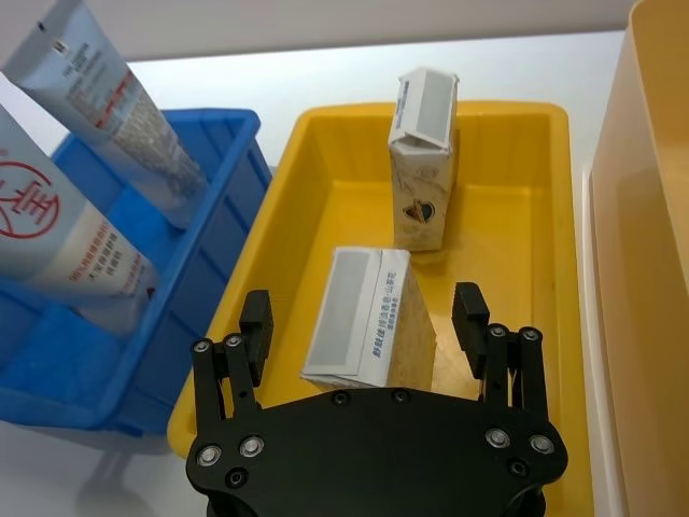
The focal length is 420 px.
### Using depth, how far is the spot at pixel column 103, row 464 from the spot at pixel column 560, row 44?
53.2 centimetres

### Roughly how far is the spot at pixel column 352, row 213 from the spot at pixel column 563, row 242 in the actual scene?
16.8 centimetres

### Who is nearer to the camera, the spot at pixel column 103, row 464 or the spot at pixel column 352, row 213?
the spot at pixel column 103, row 464

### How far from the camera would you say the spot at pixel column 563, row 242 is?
21.2 centimetres

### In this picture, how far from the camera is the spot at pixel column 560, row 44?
42.3 centimetres

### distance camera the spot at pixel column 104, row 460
27.0 centimetres

